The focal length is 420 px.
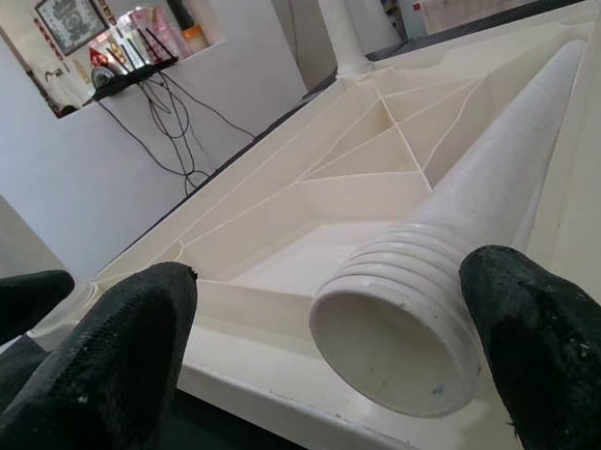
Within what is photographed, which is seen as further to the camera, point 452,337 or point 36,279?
point 36,279

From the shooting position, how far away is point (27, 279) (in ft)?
0.706

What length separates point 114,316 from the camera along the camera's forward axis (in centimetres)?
7.0

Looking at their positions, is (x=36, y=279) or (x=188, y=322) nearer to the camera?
(x=188, y=322)

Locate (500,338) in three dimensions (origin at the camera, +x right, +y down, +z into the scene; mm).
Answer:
(38, 22, 81)

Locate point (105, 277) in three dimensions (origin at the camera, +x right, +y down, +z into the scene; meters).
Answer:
(-0.157, 0.042, 0.339)

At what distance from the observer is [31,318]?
0.703 feet

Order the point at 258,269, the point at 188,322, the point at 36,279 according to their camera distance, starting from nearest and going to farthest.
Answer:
the point at 188,322, the point at 36,279, the point at 258,269

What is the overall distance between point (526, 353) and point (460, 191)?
0.082 meters

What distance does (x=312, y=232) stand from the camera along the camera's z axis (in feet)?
1.064

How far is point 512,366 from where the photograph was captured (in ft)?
0.257

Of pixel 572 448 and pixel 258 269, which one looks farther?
pixel 258 269

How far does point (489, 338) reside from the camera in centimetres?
8.6

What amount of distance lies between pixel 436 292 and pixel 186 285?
5.6 cm

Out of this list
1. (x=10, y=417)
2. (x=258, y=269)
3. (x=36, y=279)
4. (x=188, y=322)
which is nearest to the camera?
(x=10, y=417)

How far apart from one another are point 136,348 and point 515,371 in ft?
0.217

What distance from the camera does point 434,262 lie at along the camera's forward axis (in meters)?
0.103

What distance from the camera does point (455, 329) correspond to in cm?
9.5

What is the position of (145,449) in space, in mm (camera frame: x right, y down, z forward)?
(-26, 37, 70)

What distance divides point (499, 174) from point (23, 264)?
32.9 cm

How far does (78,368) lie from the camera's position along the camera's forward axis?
6.0 centimetres

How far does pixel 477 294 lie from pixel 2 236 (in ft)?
1.113

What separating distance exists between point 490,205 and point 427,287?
0.060 meters
